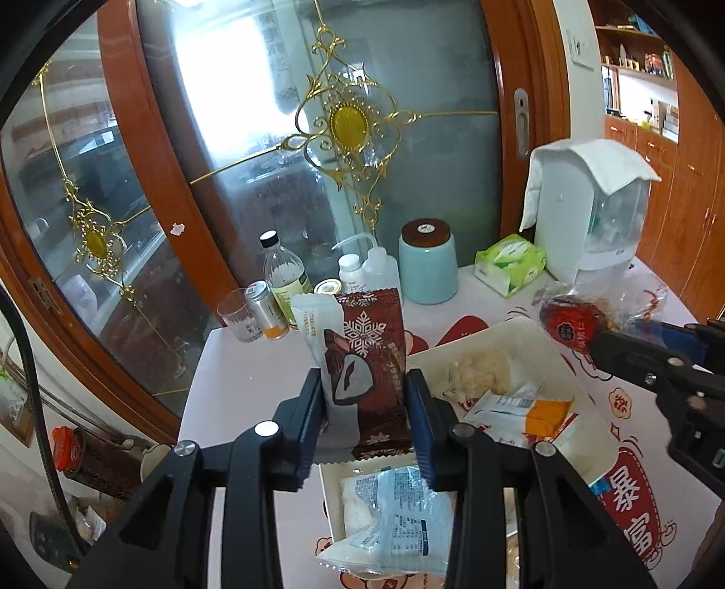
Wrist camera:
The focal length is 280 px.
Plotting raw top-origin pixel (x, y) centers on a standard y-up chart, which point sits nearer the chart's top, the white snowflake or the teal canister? the white snowflake
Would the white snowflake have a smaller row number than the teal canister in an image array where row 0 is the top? no
